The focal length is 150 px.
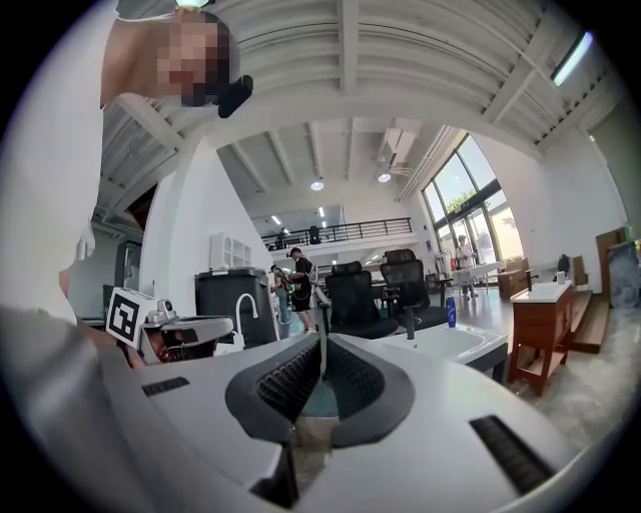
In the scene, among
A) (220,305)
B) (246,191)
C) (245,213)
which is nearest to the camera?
(220,305)

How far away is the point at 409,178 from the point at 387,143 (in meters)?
1.926

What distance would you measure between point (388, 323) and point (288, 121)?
1.946 metres

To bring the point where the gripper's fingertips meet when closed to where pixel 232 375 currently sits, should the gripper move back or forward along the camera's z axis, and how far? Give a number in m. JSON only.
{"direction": "back", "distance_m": 0.055}

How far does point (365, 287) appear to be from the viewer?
1595mm

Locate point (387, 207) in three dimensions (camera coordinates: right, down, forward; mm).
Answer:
(2916, -2339, 6592)

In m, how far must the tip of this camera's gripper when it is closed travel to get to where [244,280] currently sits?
1.191

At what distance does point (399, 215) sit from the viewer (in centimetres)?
650.2

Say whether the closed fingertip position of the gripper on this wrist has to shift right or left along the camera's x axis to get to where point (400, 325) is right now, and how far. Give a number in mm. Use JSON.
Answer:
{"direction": "right", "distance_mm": 700}

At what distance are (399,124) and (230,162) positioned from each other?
20.741ft

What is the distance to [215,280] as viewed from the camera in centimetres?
105.0

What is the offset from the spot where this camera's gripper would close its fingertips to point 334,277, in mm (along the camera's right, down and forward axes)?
(113, 167, 1602)

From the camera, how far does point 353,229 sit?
6.629 metres

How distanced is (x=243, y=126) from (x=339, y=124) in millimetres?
4741

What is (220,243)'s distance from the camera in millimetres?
2217

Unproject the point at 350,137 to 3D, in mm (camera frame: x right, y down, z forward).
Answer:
(914, -4352, 4593)

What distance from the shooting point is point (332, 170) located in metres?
6.280

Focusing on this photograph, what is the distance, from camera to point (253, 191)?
21.117ft

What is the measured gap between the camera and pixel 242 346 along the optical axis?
0.748 meters

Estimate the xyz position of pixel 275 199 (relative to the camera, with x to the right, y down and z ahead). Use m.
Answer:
(-2.270, -2.696, 6.590)

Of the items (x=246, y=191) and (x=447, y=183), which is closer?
(x=447, y=183)

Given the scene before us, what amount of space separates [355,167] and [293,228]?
159.91 inches

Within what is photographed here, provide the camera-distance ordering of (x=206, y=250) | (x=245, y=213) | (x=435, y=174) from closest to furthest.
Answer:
(x=206, y=250)
(x=245, y=213)
(x=435, y=174)

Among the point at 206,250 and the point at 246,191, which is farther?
the point at 246,191

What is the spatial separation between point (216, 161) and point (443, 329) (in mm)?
4061

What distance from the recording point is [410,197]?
6107 millimetres
